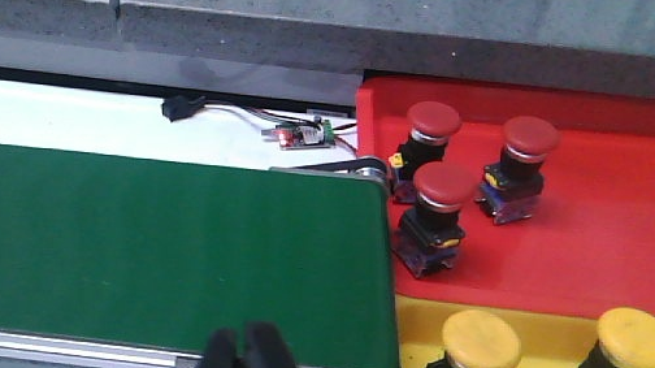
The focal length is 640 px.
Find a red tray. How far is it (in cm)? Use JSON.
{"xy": [580, 259], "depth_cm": 45.7}
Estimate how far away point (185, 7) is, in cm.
54.3
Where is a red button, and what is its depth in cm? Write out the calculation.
Location: (432, 118)
Edges: (408, 119), (459, 119)
Size in pixels = 459 - 408 = 51 px
Physical size ≈ 3.5 cm
Distance = focal length · physical size / size in pixels = 640 · 3.5 / 51 = 43.9 cm
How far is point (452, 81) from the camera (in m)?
0.55
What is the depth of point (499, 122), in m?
0.57
